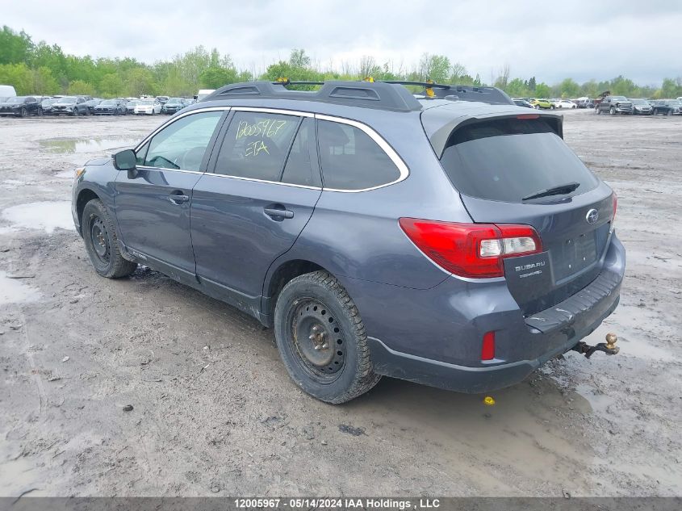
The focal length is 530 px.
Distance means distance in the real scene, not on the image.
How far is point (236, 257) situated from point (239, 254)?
1.6 inches

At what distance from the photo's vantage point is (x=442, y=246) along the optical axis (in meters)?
2.68

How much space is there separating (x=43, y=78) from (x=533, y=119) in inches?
3522

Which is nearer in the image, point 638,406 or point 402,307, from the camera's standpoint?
point 402,307

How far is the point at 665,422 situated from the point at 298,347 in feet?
7.66

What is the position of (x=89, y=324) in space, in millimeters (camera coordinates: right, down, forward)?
(-2135, 582, 4488)

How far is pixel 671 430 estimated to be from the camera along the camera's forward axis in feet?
10.4

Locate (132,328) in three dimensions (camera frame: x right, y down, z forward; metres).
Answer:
(-1.74, 0.61, 4.41)

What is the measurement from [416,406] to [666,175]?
12.8 meters

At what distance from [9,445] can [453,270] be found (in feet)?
8.59

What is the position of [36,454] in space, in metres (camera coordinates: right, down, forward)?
(-1.65, 1.08, 2.88)

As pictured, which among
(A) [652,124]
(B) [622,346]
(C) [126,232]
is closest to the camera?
(B) [622,346]

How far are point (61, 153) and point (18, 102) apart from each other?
28876 millimetres

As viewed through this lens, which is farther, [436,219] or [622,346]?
[622,346]

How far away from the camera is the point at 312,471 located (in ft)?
9.17

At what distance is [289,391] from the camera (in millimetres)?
3566

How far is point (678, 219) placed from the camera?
8477 mm

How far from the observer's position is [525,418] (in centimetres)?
330

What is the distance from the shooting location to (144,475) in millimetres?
2740

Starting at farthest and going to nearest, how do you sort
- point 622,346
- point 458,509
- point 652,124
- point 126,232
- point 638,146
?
1. point 652,124
2. point 638,146
3. point 126,232
4. point 622,346
5. point 458,509

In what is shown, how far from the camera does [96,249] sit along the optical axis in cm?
565

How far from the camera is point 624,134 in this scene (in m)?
27.0

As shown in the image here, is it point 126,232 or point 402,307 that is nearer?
point 402,307
